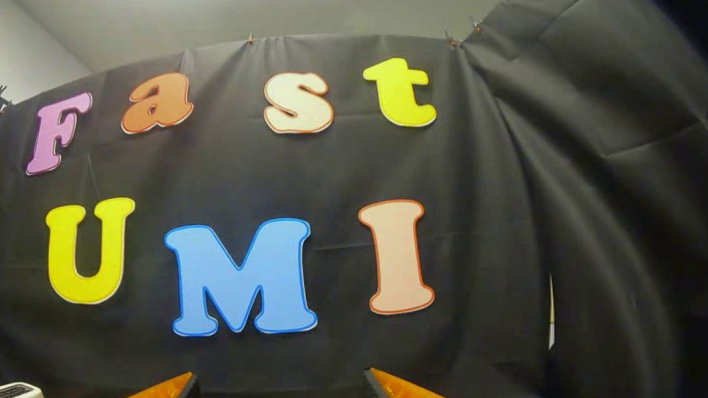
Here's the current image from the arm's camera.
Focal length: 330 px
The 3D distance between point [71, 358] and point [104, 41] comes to 2537 millimeters.
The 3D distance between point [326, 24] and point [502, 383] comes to 2529 millimeters.
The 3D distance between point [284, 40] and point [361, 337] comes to 1006 millimeters.
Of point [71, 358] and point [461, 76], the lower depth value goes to point [71, 358].
